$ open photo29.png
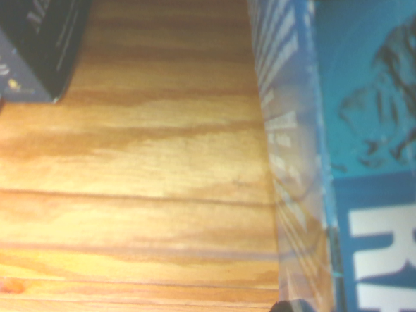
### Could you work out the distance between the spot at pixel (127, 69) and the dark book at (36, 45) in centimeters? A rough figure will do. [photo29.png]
4 centimeters

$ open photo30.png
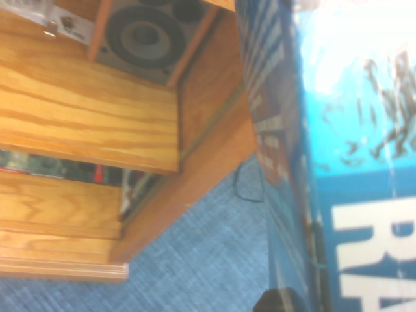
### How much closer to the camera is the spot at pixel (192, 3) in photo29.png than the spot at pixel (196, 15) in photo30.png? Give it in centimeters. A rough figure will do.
34 centimeters

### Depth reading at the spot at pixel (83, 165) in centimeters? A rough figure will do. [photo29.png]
17 centimeters

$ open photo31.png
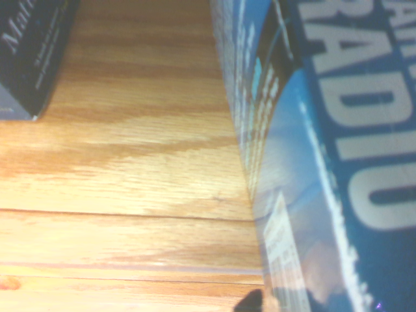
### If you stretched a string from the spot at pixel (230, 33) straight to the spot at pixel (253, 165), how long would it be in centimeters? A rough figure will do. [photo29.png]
7 centimeters

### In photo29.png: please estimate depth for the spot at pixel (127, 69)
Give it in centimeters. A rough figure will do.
19 centimeters

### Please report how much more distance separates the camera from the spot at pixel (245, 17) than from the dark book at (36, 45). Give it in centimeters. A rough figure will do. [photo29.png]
4 centimeters

